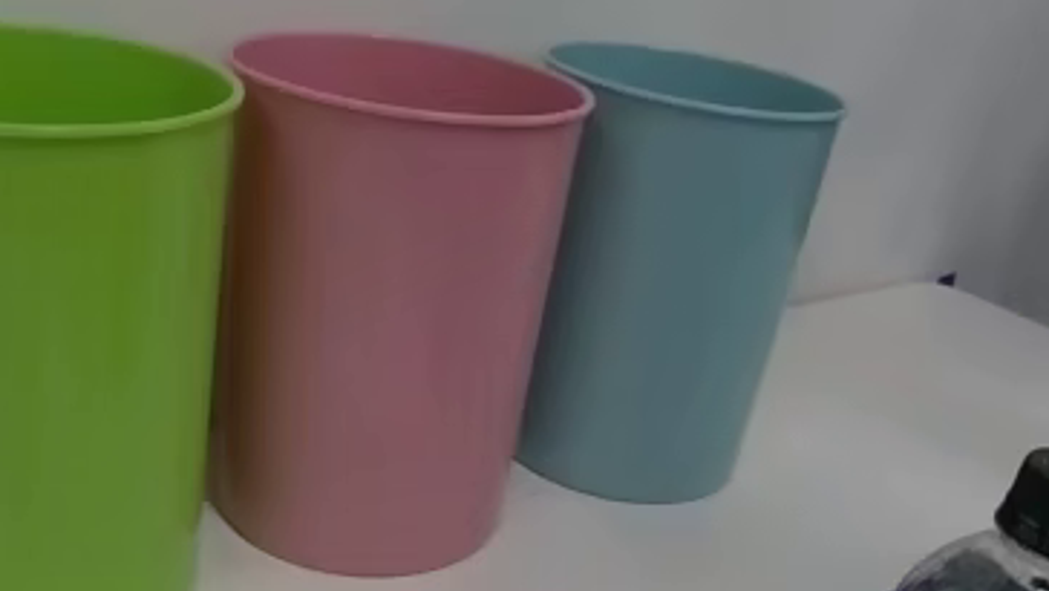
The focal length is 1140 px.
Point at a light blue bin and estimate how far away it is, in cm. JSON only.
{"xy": [687, 220], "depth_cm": 54.8}
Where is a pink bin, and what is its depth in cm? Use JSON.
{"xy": [390, 258], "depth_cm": 45.4}
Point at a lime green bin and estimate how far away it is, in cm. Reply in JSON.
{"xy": [4, 301], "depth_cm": 36.5}
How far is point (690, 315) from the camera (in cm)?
56.6
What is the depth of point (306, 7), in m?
0.567
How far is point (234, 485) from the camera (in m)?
0.529
